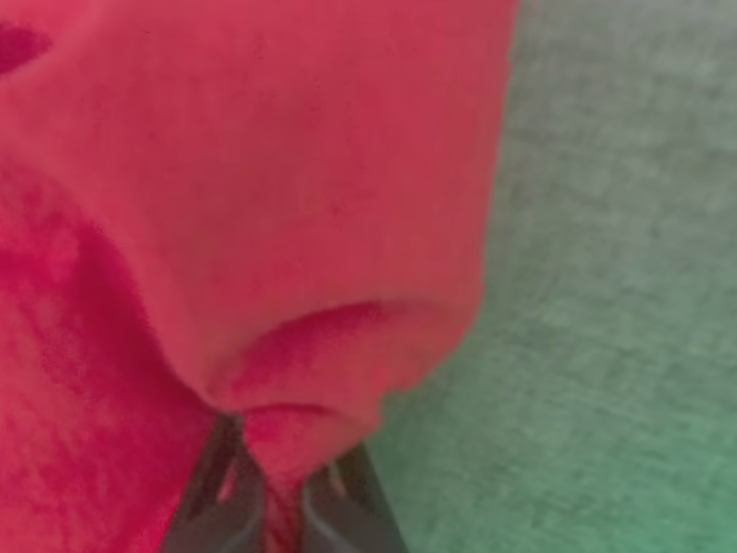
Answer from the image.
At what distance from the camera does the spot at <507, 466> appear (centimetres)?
Somewhere near 9.2 centimetres.
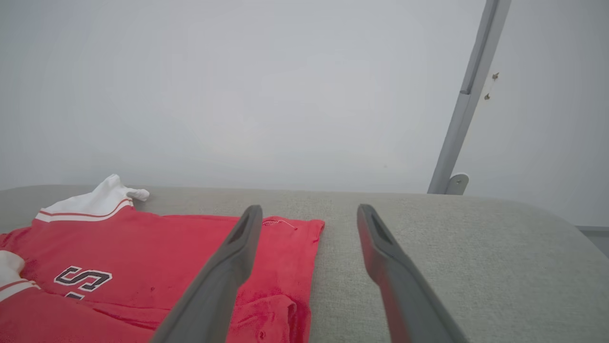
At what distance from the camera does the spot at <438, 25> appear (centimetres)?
Somewhere near 36.6 centimetres.
